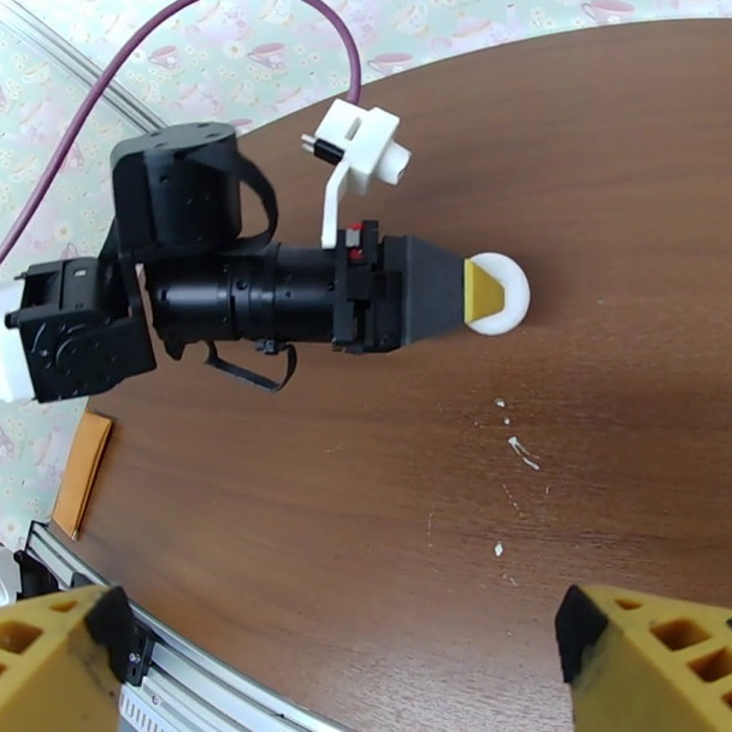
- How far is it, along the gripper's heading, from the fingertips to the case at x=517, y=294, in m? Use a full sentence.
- In the gripper's forward direction, the gap from the tips to the case at x=517, y=294 measures 0.223 metres.
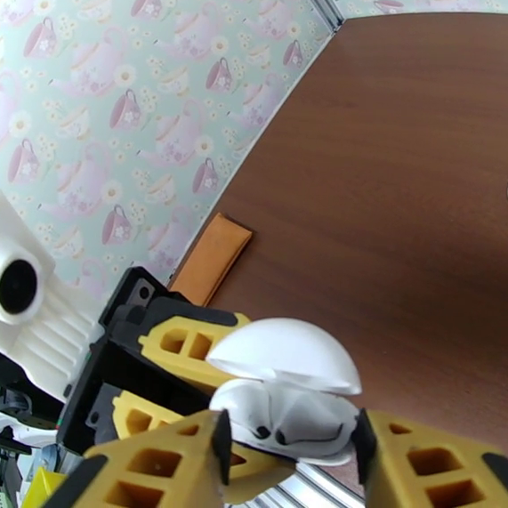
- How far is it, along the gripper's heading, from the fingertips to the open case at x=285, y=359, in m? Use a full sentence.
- In the gripper's forward direction, the gap from the tips to the open case at x=285, y=359 measures 0.015 metres.
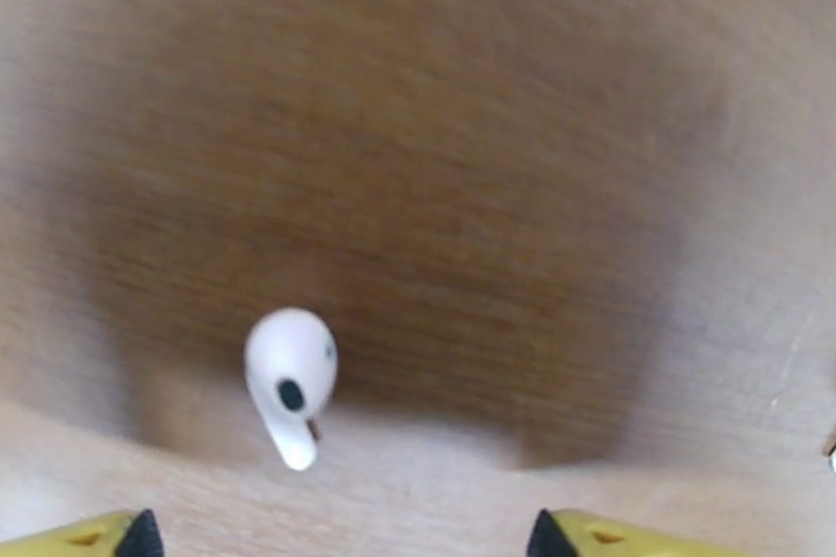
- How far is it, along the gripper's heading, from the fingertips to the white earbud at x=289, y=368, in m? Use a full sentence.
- In the gripper's forward direction, the gap from the tips to the white earbud at x=289, y=368 measures 0.009 metres.
